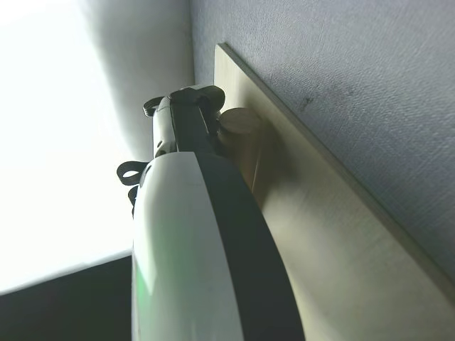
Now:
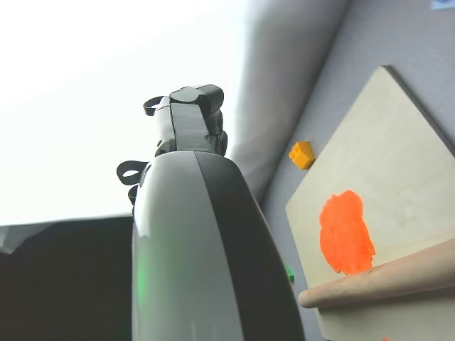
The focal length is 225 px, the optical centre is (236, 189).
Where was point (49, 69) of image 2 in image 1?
out of view
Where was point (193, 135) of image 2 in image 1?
moved
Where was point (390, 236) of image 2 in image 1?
[275, 224]
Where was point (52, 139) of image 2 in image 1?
out of view
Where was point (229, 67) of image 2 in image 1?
[90, 88]
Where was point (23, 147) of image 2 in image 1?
out of view
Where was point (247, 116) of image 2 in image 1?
[137, 136]
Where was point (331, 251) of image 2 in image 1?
hidden
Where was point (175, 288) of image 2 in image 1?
on the gripper
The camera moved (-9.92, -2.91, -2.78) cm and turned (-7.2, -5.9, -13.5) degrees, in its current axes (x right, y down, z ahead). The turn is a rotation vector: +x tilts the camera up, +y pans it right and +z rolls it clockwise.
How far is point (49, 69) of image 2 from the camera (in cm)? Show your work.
Same point in image 1: out of view, so can't triangulate
Depth by eye ≈ 24.9 cm
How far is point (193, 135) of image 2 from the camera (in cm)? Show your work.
Same point in image 1: it moved, so can't triangulate
Depth by eye ≈ 10.0 cm
